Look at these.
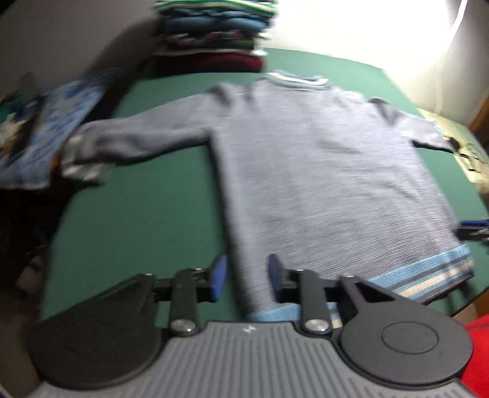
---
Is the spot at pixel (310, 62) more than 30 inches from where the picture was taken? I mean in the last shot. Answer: no
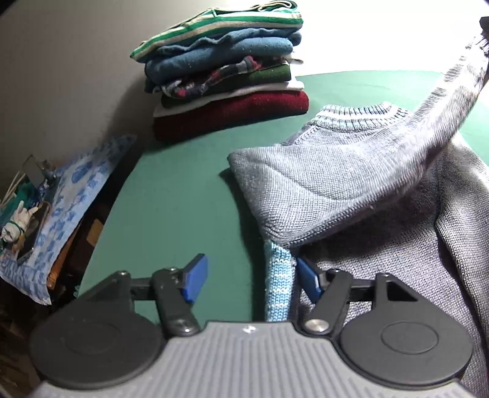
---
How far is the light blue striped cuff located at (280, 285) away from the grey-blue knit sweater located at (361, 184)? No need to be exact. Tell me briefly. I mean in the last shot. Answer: Approximately 4 inches.
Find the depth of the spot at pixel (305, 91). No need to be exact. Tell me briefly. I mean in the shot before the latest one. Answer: 16 inches, roughly.
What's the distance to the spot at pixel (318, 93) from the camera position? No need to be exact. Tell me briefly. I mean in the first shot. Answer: I'd say 16 inches.
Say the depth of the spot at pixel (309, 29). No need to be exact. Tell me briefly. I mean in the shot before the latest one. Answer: 22 inches, roughly.
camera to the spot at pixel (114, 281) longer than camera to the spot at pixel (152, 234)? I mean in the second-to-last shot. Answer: no
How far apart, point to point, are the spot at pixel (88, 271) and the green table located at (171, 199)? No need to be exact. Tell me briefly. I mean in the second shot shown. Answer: It's about 5 inches.
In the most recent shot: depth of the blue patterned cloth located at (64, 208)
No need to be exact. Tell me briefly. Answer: It's 14 inches away.
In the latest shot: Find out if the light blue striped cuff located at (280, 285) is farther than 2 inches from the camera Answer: yes
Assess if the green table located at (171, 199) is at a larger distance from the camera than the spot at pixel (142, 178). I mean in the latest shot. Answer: no
